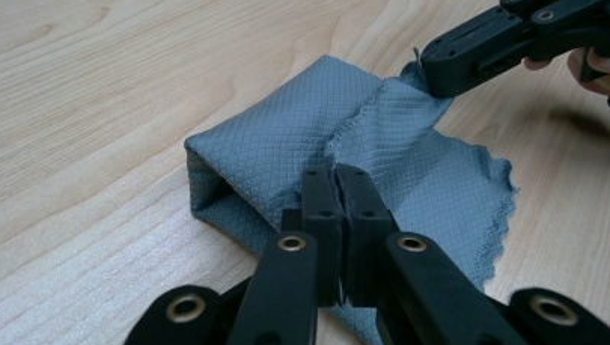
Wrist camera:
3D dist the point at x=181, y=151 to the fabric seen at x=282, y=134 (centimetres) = 7.0
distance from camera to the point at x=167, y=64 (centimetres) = 18.4
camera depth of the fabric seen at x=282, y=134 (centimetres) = 10.5
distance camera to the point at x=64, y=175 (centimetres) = 13.5
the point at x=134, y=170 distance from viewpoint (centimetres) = 14.2
